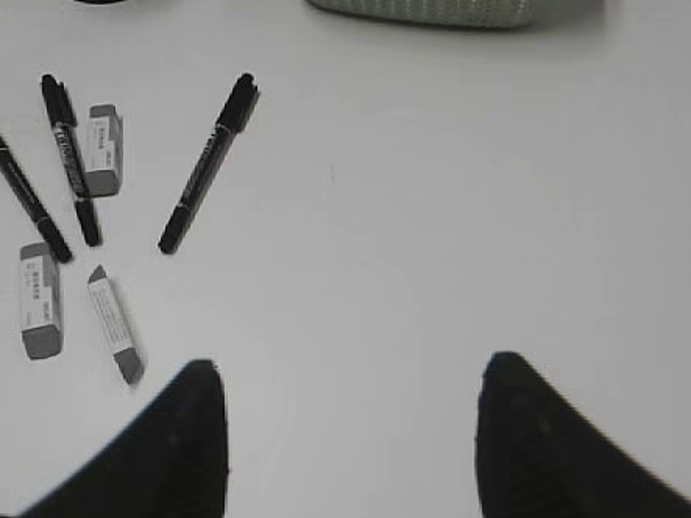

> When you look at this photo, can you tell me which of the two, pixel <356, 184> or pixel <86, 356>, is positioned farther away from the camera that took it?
pixel <356, 184>
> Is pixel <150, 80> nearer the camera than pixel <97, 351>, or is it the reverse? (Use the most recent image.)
pixel <97, 351>
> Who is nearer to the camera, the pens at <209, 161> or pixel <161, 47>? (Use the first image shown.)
pens at <209, 161>
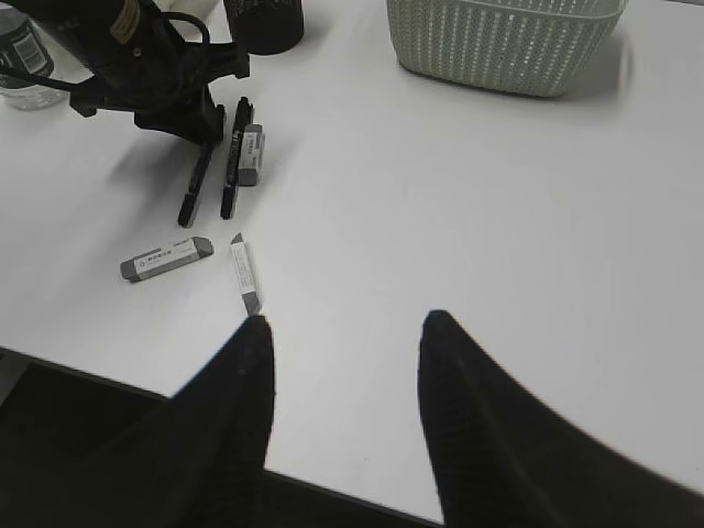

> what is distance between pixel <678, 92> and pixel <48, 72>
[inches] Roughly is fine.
22
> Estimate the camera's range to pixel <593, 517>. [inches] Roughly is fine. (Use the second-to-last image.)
3
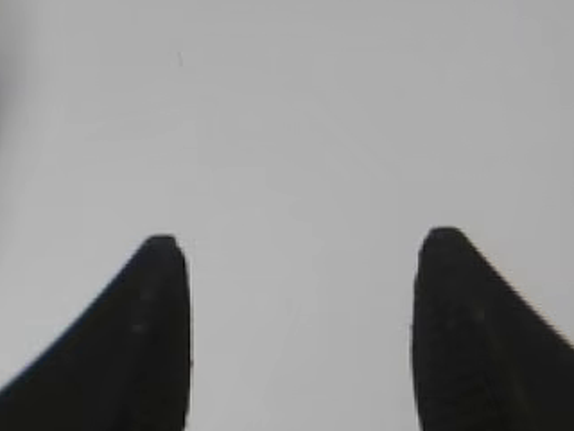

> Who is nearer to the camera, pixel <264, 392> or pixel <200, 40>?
pixel <264, 392>
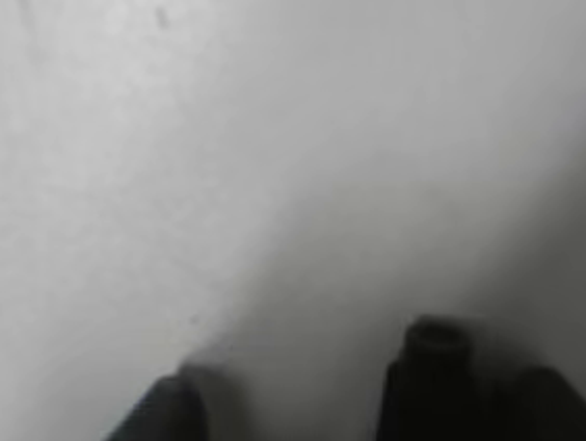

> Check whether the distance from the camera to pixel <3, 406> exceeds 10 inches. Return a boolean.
false
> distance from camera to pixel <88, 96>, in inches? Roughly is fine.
4
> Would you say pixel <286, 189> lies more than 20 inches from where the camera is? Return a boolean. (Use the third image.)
false
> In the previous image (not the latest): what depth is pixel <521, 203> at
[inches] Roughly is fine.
15
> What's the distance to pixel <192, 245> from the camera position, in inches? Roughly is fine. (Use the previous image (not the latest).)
15
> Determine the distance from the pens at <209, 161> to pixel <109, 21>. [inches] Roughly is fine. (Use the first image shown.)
6
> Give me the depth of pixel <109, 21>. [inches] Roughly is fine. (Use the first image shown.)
20
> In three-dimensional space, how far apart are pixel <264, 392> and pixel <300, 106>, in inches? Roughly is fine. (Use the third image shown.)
5
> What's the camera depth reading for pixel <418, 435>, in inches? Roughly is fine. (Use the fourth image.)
4
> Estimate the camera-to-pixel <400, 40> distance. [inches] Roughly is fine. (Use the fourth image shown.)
4
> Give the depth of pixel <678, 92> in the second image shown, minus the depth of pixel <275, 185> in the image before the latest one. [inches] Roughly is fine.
4
